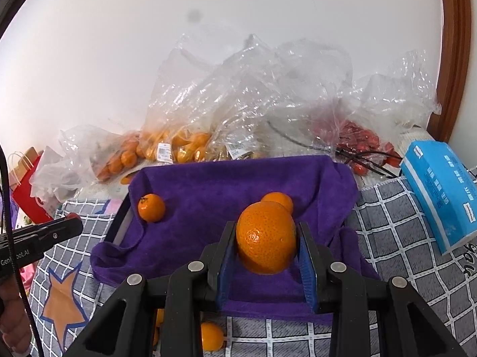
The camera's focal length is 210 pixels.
Seen from the camera, does the blue tissue pack have to move closer or farther to get over to the orange @ (266, 238)?
1) closer
2) farther
-> 1)
Would a finger opening of 2 cm be wide enough for the orange @ (266, 238)?
1) Yes
2) No
-> 2)
Direction check: does moving the orange @ (266, 238) to the blue tissue pack mean going left or right in the image?
1) left
2) right
-> 2)
